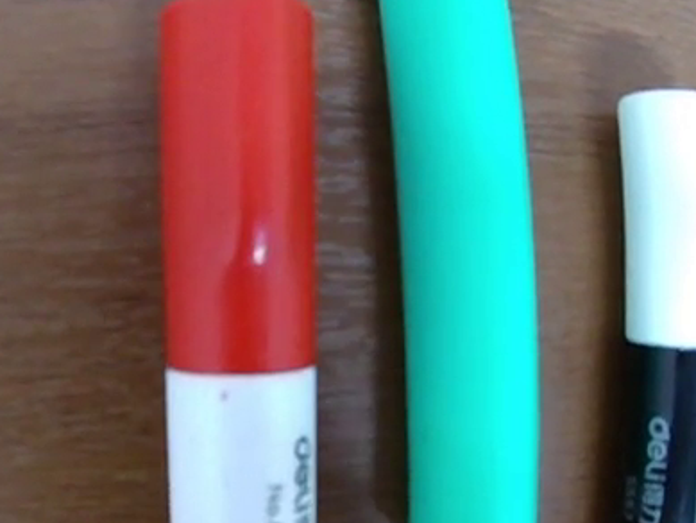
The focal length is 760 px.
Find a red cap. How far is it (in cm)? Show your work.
Position in the image: (237, 42)
Edges: (163, 178), (314, 178)
Size in pixels = 314 - 163 = 151 px
Physical size ~ 1.4 cm
Distance = focal length * physical size / size in pixels = 760 * 1.4 / 151 = 7.0 cm
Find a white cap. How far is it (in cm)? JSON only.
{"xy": [670, 129], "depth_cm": 7.6}
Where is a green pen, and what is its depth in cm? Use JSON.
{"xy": [460, 144], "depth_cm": 7.4}
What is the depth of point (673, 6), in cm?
8.8
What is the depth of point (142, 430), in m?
0.09
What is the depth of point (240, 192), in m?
0.07
